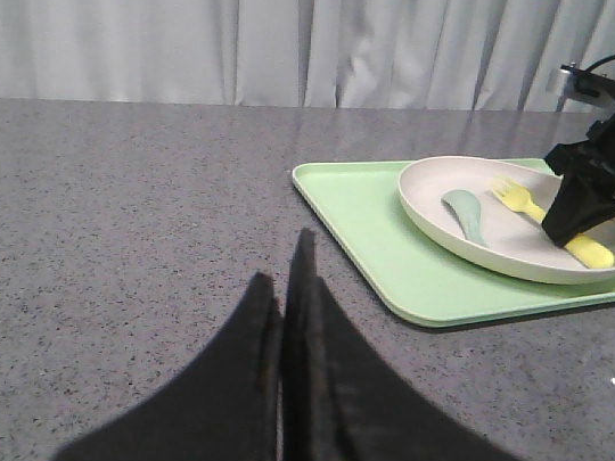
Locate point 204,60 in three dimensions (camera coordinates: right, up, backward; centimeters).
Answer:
(-14.2, 23.3, -75.1)

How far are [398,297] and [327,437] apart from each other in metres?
0.366

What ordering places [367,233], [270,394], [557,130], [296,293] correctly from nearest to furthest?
[270,394] < [296,293] < [367,233] < [557,130]

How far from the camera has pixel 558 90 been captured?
1.662 ft

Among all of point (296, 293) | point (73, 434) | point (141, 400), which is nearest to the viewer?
point (296, 293)

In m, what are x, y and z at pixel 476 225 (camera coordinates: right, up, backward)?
(0.160, 0.005, -0.536)

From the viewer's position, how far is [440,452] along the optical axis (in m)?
0.064

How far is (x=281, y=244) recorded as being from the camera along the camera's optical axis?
479 mm

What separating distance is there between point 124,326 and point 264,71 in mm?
509

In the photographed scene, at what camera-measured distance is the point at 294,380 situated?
0.102 m

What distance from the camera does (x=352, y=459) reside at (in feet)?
0.206

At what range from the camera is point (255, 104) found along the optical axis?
0.806 m

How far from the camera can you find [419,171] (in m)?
0.601

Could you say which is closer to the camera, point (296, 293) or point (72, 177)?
point (296, 293)

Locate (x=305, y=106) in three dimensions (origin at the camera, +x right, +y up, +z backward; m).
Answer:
(-0.002, 0.189, -0.838)

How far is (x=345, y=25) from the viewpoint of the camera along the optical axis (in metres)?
0.802

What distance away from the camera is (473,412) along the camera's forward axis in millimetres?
347

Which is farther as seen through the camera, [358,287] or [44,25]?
[44,25]

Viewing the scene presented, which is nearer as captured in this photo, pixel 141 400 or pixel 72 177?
pixel 141 400

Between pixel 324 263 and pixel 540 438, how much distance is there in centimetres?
19.5

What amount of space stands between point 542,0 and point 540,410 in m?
0.745

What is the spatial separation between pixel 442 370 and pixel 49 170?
0.406m

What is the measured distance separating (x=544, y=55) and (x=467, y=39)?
0.159 m
